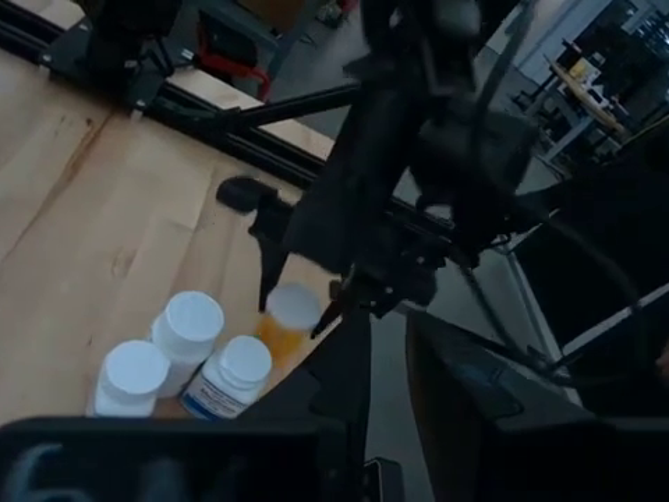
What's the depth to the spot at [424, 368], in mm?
86 mm

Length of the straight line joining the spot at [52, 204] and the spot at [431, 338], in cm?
47.1 cm

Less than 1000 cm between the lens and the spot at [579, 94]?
yes

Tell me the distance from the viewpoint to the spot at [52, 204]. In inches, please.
17.6 in

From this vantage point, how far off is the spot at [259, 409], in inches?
2.4 in

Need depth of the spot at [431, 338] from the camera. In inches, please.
3.4 in

